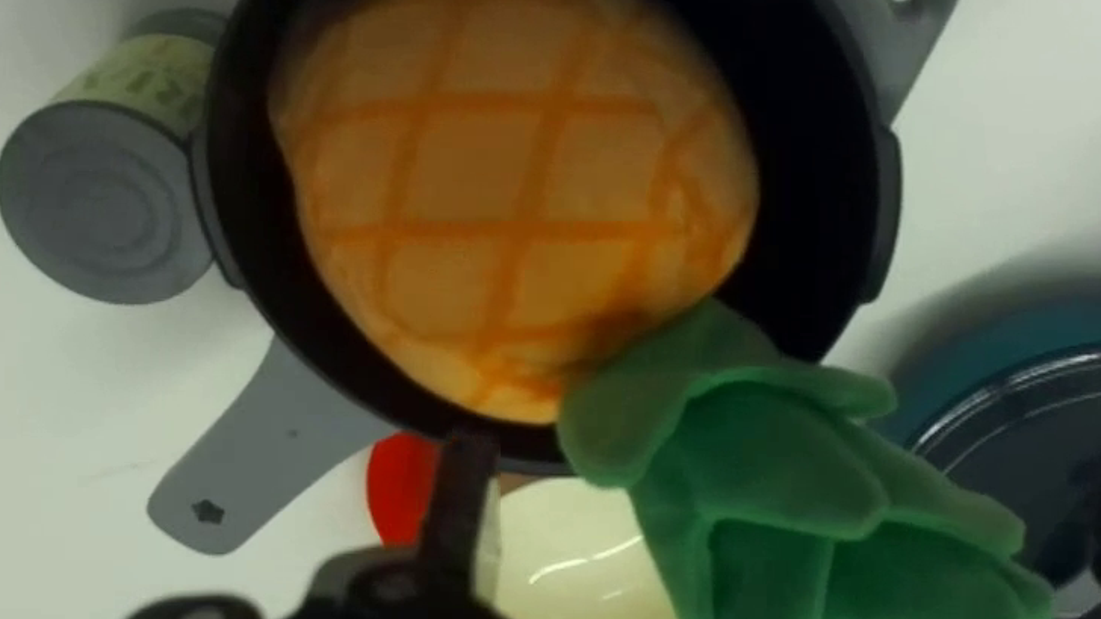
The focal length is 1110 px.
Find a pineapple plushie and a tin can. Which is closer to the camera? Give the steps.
Pineapple plushie: at (511, 165), depth ≈ 16.7 cm
Tin can: at (105, 194), depth ≈ 21.3 cm
Comparison: 16.7 < 21.3
Answer: pineapple plushie
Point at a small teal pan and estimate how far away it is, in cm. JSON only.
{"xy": [1024, 354], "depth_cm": 26.6}
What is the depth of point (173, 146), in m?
0.207
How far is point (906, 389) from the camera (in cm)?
29.3
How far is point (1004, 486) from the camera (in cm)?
27.8
